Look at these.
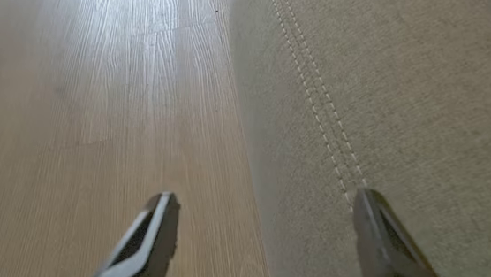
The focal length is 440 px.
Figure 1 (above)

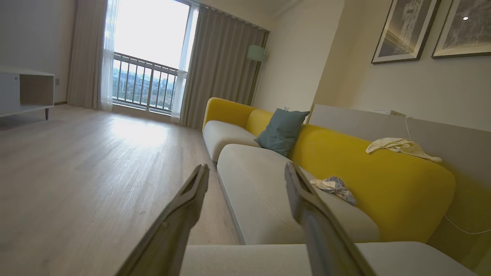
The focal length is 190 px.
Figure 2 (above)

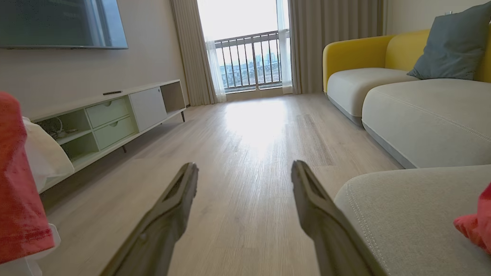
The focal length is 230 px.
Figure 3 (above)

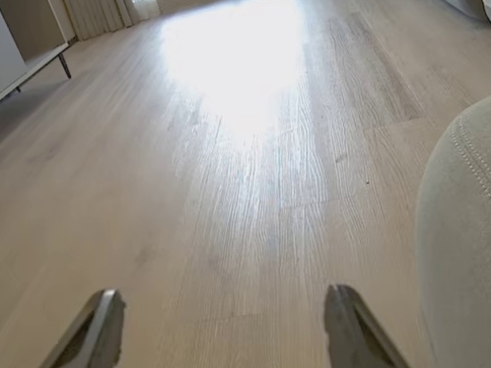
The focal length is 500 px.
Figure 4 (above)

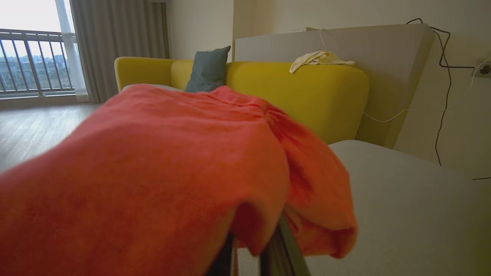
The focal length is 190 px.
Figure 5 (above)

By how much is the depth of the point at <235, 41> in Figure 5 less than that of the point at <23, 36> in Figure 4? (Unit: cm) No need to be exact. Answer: 34 cm
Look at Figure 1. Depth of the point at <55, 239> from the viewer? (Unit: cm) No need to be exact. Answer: Approximately 58 cm
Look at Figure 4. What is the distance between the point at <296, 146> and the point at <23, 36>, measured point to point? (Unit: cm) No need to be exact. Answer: Approximately 156 cm
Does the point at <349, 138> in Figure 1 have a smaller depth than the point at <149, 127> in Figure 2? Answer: Yes
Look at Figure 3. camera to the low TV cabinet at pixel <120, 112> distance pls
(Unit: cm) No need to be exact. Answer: Approximately 168 cm
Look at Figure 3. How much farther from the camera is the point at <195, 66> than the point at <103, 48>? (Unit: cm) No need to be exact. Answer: Approximately 167 cm
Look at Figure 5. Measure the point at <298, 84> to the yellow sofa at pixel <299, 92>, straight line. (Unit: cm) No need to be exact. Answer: Approximately 4 cm
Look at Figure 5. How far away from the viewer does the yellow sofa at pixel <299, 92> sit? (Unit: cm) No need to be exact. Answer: Approximately 99 cm
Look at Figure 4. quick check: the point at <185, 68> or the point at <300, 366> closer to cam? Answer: The point at <300, 366>
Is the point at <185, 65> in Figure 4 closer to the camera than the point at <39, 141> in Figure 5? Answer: No
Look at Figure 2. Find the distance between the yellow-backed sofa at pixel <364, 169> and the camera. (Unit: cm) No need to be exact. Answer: Approximately 99 cm
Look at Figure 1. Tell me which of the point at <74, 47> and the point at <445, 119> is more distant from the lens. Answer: The point at <74, 47>
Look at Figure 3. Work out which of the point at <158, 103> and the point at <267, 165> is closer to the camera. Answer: The point at <267, 165>
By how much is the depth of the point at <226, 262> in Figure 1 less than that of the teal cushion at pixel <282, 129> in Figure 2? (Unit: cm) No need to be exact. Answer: 110 cm
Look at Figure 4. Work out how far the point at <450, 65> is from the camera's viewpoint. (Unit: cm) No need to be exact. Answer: Approximately 145 cm
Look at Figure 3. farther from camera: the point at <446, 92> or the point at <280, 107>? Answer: The point at <280, 107>
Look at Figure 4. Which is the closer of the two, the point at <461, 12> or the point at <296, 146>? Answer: The point at <296, 146>
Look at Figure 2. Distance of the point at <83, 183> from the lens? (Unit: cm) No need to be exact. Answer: Approximately 113 cm
